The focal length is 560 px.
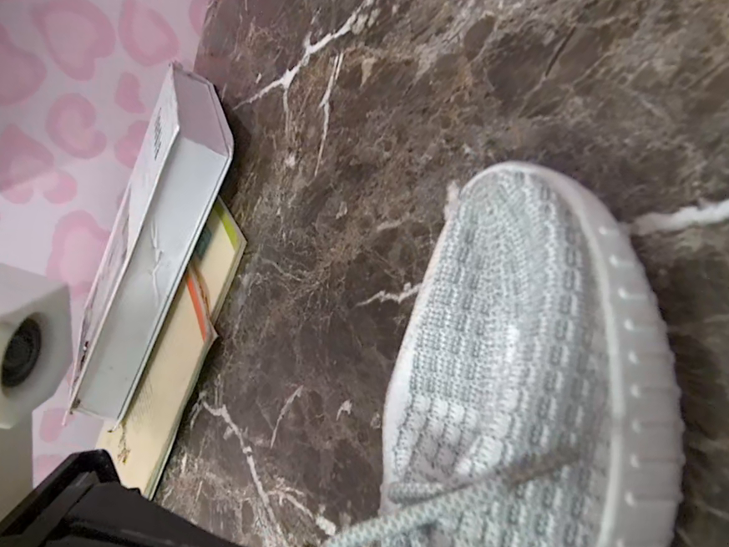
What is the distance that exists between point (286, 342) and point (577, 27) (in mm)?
204

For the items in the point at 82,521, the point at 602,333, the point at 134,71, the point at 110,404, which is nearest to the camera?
the point at 602,333

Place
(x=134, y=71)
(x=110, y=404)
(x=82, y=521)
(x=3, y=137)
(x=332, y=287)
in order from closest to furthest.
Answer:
(x=82, y=521) → (x=332, y=287) → (x=110, y=404) → (x=3, y=137) → (x=134, y=71)

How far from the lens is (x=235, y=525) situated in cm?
32.0

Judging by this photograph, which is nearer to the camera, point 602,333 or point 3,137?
point 602,333

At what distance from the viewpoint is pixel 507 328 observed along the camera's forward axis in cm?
15.9

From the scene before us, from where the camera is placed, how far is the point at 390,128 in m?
0.29

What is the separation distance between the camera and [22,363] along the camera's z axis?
0.14 meters

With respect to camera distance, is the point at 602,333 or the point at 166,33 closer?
the point at 602,333

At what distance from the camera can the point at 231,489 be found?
33.5 centimetres

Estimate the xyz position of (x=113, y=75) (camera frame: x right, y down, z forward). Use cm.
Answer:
(-27.0, -19.5, 63.1)

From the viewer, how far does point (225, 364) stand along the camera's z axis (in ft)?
1.26

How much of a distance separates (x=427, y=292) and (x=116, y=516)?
0.12m

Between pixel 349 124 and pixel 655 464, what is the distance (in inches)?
9.48

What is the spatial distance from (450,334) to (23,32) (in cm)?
59.5

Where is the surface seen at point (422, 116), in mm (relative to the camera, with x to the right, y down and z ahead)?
(27, -66, 271)

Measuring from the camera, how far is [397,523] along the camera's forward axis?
0.14 m

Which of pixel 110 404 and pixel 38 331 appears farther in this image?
pixel 110 404

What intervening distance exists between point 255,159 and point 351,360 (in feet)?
0.68

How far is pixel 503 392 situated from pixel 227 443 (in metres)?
0.25

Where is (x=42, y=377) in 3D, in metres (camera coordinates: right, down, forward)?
(-0.088, 0.027, 0.151)

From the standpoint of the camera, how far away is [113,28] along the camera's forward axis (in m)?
0.63

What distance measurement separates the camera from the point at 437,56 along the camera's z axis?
274 millimetres
